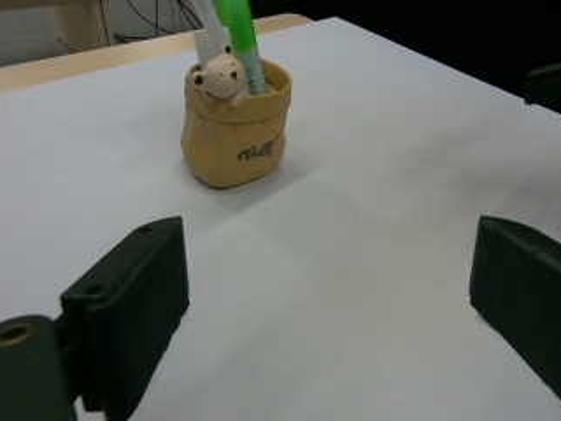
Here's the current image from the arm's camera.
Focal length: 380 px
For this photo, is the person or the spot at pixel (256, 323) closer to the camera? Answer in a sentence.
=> This image doesn't seem to have a person in it.
is there a tan pen pot here
Reply YES or NO.
=> YES
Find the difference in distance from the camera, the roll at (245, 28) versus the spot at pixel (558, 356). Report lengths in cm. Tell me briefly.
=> This photo doesn't show any roll.
